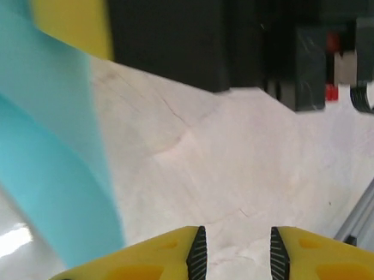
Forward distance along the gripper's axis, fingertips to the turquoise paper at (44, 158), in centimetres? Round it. 4cm ahead.
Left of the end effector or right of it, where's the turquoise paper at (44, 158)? Going by the photo, left.
